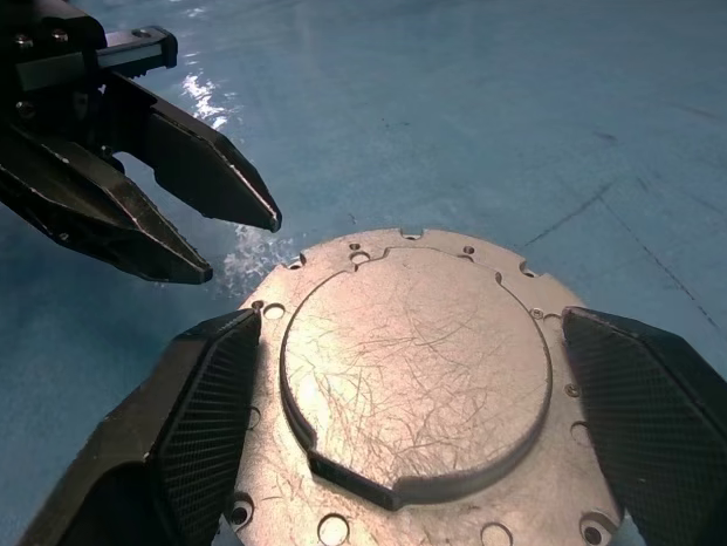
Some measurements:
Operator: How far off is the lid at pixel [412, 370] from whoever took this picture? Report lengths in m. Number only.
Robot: 0.089
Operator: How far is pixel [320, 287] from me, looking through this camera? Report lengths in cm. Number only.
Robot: 10.6
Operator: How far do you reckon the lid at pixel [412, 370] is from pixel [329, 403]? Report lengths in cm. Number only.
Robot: 1.7
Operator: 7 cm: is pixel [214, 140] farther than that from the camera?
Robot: Yes
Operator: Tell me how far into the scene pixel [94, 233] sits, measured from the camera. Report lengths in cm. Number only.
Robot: 11.8
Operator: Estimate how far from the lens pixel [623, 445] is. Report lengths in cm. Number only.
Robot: 7.6
